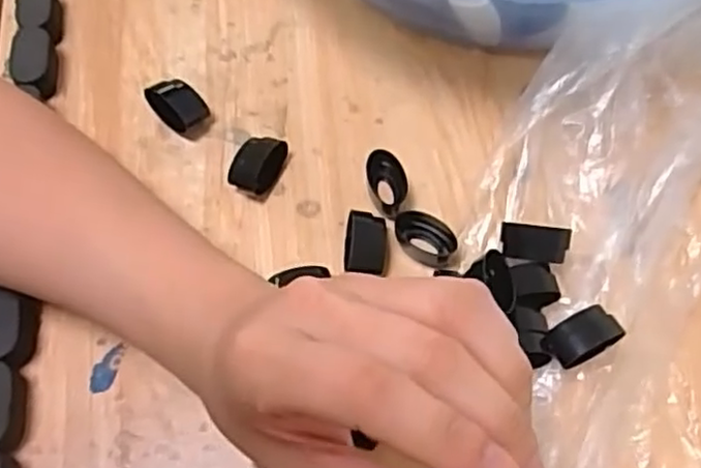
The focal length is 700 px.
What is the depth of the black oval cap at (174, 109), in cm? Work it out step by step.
Edge pixels: (158, 82), (204, 134)
Real size ≈ 3.7 cm
Size in pixels = √((204 - 158)² + (134 - 82)²) = 69 px
Distance = focal length × real size / size in pixels = 700 × 3.7 / 69 = 37.5 cm
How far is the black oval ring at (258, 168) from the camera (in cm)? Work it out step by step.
Edge pixels: (278, 138), (248, 197)
Real size ≈ 3.5 cm
Size in pixels = √((278 - 248)² + (197 - 138)²) = 66 px
Distance = focal length × real size / size in pixels = 700 × 3.5 / 66 = 37.1 cm
